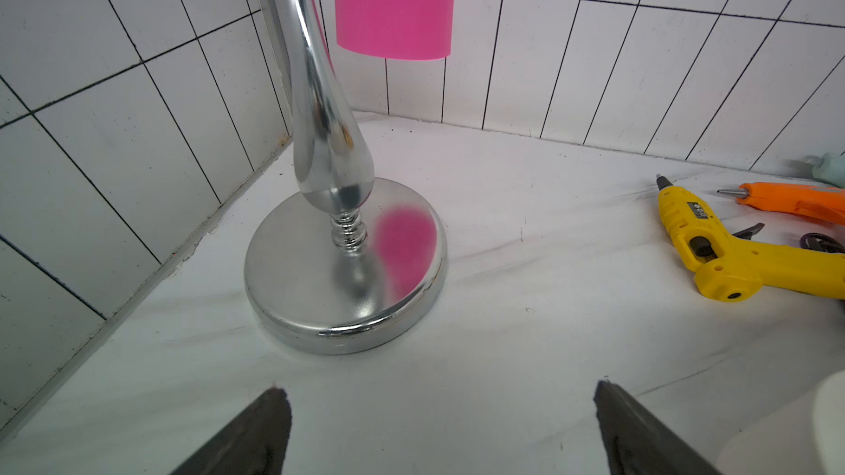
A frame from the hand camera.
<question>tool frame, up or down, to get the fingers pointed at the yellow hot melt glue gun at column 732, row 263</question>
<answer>down</answer>
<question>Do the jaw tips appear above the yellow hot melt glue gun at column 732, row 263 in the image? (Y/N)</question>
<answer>N</answer>
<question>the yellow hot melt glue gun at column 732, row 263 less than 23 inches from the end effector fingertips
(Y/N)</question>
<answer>Y</answer>
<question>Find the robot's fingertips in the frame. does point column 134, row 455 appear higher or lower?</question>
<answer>lower</answer>
